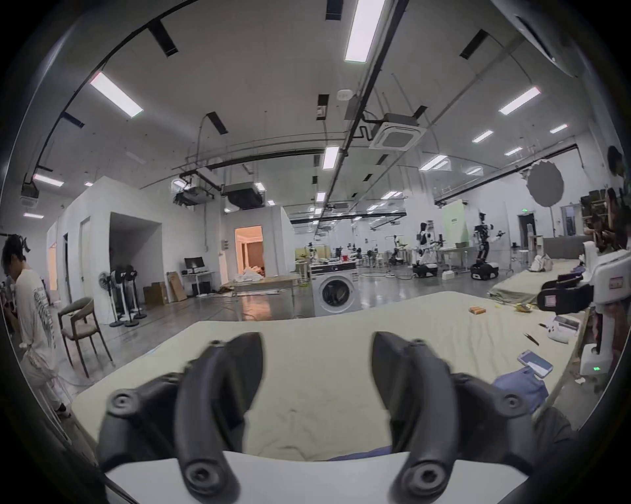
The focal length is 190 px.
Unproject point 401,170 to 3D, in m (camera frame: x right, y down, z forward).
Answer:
(3.736, -3.580, 7.084)

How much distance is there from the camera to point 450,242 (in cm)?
494.5

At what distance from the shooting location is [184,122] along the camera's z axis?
383.2 centimetres

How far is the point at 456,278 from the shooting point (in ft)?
12.695

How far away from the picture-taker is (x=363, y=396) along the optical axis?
16.55 inches

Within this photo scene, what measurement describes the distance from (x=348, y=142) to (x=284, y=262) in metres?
4.883

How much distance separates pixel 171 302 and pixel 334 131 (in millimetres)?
7780

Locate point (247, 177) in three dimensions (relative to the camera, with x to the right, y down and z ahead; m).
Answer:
(-3.346, -3.691, 8.296)

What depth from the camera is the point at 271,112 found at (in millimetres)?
4502

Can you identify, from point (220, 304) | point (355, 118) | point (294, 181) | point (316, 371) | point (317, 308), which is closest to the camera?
point (316, 371)

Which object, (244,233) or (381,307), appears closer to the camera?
(381,307)

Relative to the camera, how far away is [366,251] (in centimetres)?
886.3

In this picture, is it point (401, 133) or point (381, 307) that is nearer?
point (381, 307)

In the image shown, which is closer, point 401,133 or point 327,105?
point 401,133

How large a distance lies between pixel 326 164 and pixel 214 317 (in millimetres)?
4680

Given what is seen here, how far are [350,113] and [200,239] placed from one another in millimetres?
6869

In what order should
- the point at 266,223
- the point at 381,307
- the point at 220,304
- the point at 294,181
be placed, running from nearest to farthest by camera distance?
the point at 381,307 < the point at 220,304 < the point at 266,223 < the point at 294,181

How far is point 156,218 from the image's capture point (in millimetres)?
4021

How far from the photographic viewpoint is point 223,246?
22.051 feet

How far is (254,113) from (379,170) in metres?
6.857

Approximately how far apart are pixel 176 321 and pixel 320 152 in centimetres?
523.3

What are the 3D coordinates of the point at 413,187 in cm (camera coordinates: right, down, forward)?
(411.3, -273.2, 685.0)

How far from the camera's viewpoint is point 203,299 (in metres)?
4.816
